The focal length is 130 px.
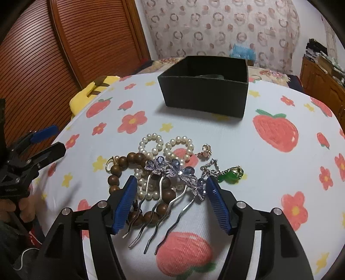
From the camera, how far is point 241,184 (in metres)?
0.115

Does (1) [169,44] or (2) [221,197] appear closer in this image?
(2) [221,197]

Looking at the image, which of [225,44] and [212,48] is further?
[212,48]

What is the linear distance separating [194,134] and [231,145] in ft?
0.162

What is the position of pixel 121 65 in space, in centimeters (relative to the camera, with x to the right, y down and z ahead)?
(-43.3, -69.1, 93.7)

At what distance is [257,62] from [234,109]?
6.592ft

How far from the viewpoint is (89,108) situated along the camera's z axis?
1.024ft

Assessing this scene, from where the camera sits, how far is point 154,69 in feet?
3.450

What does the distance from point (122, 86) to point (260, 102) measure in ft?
1.178

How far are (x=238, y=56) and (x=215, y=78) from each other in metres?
1.747

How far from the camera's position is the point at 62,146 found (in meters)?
0.112

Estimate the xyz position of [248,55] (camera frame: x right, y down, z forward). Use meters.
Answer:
(1.047, -1.221, 1.275)

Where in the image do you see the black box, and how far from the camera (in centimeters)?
(204,92), 16.5 centimeters

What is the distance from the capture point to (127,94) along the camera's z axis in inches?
11.66

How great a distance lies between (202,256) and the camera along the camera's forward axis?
8.1 centimetres

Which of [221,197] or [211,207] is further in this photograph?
[211,207]

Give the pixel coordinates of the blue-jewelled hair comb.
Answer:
(172, 172)

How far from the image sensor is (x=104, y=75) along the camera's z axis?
815 millimetres

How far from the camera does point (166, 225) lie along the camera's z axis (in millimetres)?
106
